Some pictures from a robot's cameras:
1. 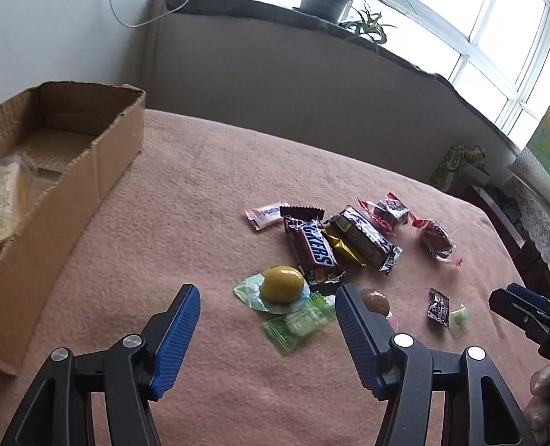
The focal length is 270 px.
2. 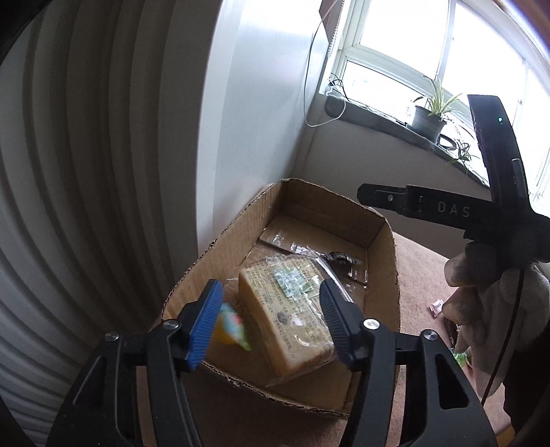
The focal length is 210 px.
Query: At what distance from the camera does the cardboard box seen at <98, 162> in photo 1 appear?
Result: 6.1 inches.
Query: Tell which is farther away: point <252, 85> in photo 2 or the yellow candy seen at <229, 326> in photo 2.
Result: Point <252, 85> in photo 2.
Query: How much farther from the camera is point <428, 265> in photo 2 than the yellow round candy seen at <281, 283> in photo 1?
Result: 5.7 inches.
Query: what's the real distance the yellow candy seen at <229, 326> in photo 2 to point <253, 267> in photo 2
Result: 2.4 inches.
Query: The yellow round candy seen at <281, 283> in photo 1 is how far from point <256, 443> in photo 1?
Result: 4.1 inches.
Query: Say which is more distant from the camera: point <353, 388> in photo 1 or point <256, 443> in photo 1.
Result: Point <353, 388> in photo 1.
